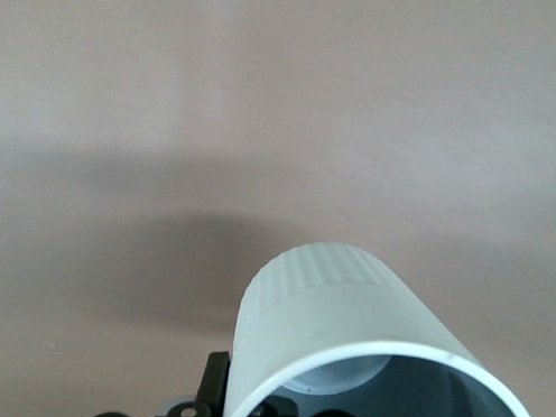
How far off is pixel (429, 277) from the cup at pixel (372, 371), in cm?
16.3
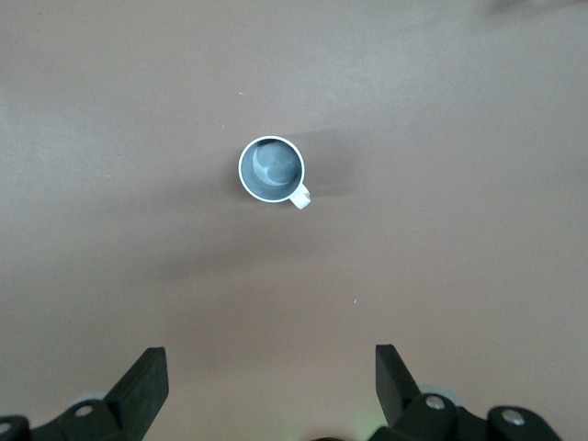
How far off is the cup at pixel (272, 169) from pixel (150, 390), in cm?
43.5
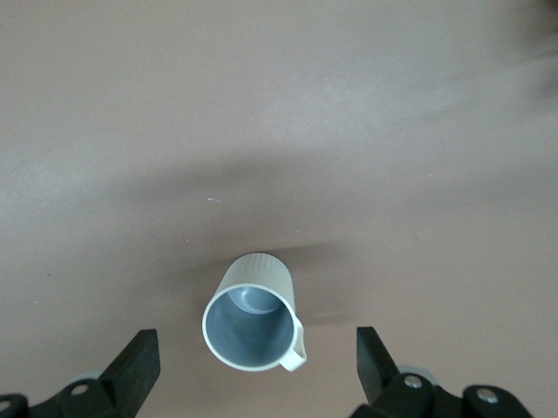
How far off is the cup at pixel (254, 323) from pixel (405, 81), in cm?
29.9
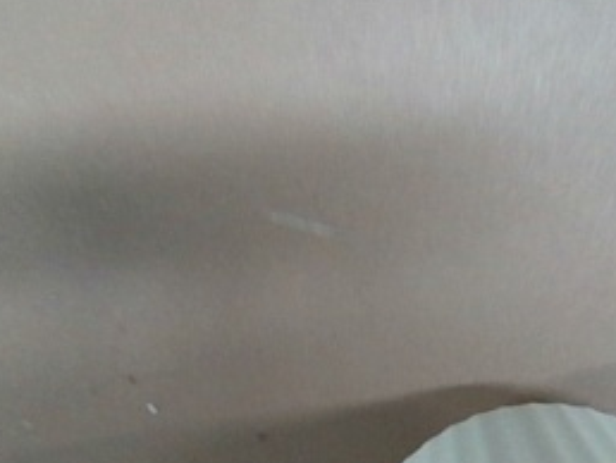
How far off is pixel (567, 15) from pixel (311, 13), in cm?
5.4
